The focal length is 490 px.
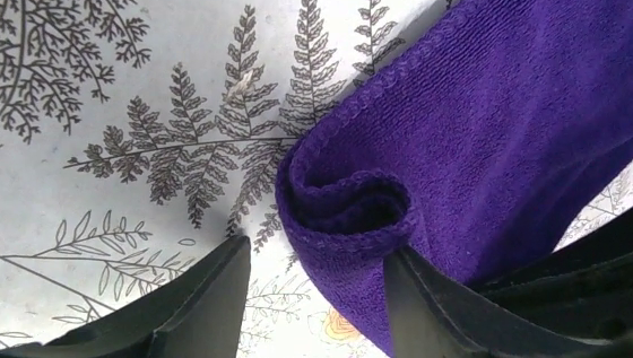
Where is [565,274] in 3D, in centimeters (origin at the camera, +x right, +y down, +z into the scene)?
(10.2, 3.9, 19.6)

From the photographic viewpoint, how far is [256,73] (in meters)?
0.121

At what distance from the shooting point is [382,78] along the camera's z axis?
13.9 cm

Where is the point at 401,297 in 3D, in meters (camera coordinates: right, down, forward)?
(0.020, 0.028, 0.114)

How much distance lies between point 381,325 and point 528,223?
94 millimetres

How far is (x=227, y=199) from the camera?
138 millimetres

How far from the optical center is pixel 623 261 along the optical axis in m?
0.183

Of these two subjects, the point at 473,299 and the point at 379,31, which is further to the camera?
the point at 379,31

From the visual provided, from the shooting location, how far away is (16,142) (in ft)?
0.330

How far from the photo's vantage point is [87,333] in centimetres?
7.6

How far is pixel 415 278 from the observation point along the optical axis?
10.5 cm

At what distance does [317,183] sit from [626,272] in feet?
0.424

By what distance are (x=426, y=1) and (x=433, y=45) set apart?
12 millimetres

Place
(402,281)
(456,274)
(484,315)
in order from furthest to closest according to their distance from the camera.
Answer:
(456,274) > (402,281) > (484,315)

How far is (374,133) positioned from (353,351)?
0.124 metres

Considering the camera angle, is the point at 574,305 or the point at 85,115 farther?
the point at 574,305

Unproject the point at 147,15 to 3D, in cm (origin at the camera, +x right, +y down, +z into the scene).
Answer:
(-3.5, -3.4, 10.1)

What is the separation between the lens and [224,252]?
0.126 meters

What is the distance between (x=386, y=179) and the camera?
0.141 metres

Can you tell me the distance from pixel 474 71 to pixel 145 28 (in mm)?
100

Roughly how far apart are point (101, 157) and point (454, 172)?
117 mm

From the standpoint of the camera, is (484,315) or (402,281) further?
(402,281)

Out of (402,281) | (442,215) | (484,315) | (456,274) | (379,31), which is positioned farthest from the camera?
(456,274)
